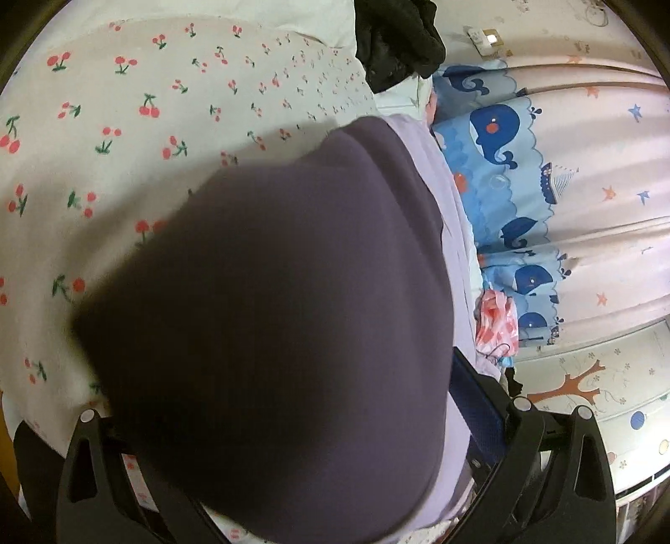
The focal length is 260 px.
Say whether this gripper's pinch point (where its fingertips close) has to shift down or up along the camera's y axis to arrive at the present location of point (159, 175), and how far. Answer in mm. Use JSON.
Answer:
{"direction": "up", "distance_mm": 80}

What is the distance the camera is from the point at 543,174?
77.2 centimetres

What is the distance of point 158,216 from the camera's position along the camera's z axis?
86 millimetres

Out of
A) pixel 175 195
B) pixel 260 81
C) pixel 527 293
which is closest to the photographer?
pixel 175 195

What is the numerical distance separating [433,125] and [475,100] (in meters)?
0.23

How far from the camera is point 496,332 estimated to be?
0.92 m

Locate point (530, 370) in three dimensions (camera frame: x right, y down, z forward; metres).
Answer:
(1.463, 0.674, 1.450)

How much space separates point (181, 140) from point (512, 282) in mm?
1301

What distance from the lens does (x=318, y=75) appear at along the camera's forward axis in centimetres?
26.0

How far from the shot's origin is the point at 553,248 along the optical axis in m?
0.89

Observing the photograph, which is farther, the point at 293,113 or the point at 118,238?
the point at 293,113

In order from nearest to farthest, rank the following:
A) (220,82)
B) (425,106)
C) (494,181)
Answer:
(220,82) < (425,106) < (494,181)

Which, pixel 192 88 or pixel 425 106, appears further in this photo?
pixel 425 106

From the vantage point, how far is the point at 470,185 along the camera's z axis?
938mm

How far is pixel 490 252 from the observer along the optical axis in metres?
1.09

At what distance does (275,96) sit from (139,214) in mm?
164

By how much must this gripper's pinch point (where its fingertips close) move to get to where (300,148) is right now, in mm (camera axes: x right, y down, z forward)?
(-30, -147, 67)

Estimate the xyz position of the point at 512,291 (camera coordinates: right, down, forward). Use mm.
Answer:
(871, 52, 1061)

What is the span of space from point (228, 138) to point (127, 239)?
3.36 inches

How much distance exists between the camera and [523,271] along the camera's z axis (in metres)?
0.97

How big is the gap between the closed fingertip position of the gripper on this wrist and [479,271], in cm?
103.2

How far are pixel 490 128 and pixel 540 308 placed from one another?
102.3 centimetres

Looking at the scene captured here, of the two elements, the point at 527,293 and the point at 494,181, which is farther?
the point at 527,293

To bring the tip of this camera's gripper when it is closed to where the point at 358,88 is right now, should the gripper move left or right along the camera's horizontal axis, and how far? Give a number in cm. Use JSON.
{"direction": "right", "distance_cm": 4.6}

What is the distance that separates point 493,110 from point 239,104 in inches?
40.36

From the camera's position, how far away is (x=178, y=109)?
0.09 meters

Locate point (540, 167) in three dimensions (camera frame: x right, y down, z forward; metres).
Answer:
(0.875, -0.488, 0.761)
